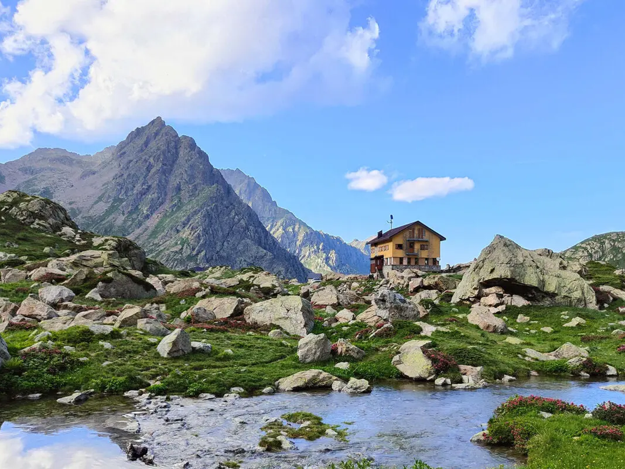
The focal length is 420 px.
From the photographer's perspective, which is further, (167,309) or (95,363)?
(167,309)

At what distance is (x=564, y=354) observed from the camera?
34.1 meters

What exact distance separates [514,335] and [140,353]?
35668 millimetres

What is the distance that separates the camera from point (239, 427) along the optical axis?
1954 centimetres

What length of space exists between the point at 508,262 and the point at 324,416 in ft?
145

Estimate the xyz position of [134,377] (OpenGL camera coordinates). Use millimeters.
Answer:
(-10856, -8753, -26461)

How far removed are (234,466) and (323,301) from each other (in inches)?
1862

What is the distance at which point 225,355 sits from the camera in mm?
32467

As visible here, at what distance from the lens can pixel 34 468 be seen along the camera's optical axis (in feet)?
48.9

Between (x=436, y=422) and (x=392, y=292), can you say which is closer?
(x=436, y=422)

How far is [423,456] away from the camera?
16112mm

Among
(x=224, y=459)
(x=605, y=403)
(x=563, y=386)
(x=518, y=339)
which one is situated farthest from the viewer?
(x=518, y=339)

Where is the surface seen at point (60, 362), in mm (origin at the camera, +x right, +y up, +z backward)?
(-15583, -7966, -27101)

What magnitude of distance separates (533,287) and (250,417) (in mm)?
46801

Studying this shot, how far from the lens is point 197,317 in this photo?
4491 centimetres

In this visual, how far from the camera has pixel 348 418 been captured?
20971mm

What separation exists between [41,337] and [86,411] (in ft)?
36.5

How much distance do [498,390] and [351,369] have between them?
32.8ft

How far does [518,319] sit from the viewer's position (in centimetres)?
4876

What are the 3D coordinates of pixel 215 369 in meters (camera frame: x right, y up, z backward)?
(-6.65, -9.33, -29.59)

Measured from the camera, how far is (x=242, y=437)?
18107mm

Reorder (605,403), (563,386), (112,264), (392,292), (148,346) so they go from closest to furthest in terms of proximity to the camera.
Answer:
(605,403) < (563,386) < (148,346) < (392,292) < (112,264)
